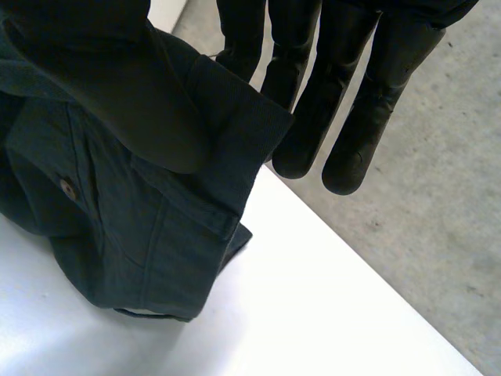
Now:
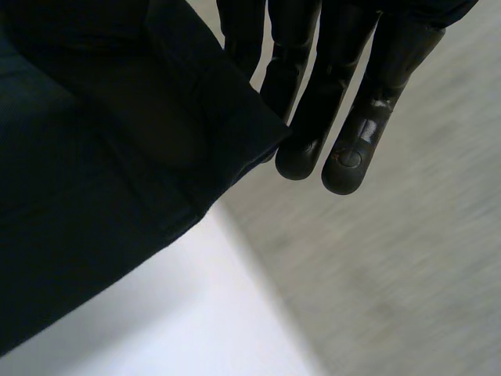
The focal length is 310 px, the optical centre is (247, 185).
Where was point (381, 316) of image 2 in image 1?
[480, 274]
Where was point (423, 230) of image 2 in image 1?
[499, 191]
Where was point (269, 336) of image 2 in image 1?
[382, 306]
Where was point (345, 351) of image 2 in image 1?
[454, 312]
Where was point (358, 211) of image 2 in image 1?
[433, 188]
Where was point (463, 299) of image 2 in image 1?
out of view
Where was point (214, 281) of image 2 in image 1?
[327, 268]
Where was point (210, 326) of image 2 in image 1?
[335, 300]
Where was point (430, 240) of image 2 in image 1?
out of view
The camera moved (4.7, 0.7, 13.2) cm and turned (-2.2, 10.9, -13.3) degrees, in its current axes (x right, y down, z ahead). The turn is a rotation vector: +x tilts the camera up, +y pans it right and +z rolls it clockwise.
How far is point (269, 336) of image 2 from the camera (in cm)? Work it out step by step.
In image 1: (382, 306)
Lens distortion: small
With the camera's turn undone = (382, 306) rotated by (2.2, -10.9, 13.3) degrees = (288, 306)
Disparity in y = 306 − 336 = -30 px
Pixels from centre = 306 − 185 = 121 px
Depth = (focal length × move down − pixels from centre × move ahead) / disparity = (310 × 0.7 − 121 × 13.2) / (-30) = (217 − 1597.2) / (-30) = -1380.2 / (-30) = 46.0 cm
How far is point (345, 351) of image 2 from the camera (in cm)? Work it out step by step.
In image 1: (454, 312)
Lens distortion: small
With the camera's turn undone = (454, 312) rotated by (2.2, -10.9, 13.3) degrees = (347, 321)
Disparity in y = 321 − 351 = -30 px
Pixels from centre = 321 − 185 = 136 px
Depth = (focal length × move down − pixels from centre × move ahead) / disparity = (310 × 0.7 − 136 × 13.2) / (-30) = (217 − 1795.2) / (-30) = -1578.2 / (-30) = 52.6 cm
